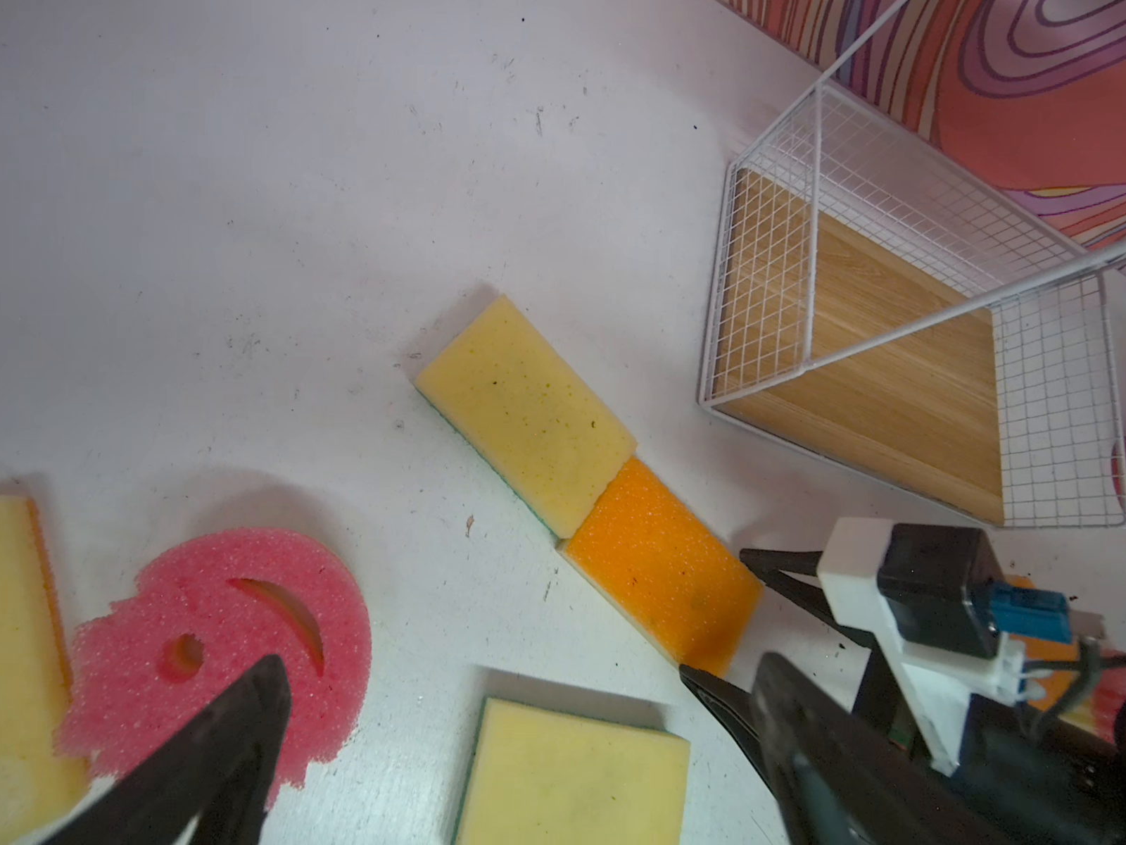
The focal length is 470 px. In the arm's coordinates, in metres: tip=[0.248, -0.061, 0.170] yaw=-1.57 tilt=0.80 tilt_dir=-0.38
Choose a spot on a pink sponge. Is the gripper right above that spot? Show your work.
Pink sponge: pixel (206, 600)
Going straight down, the gripper lands at: (406, 601)
Offset right in the image ≈ -0.081 m
Offset up in the image ≈ 0.006 m
Image right, in the arm's axes = (cos(yaw), sin(yaw)) = (cos(-1.57), sin(-1.57)) = (0.001, -1.000)
Image up, in the arm's axes = (-sin(yaw), cos(yaw)) = (1.000, 0.001)
Move = offset right × image right + offset up × image up = -0.081 × (0.001, -1.000) + 0.006 × (1.000, 0.001) = (0.006, 0.081) m
New position = tip + move = (0.248, -0.061) + (0.006, 0.081) = (0.254, 0.020) m
Distance to move = √(0.006² + 0.081²) = 0.081 m
Lined up (within 0.02 m)? 0.081 ≥ 0.02, so no
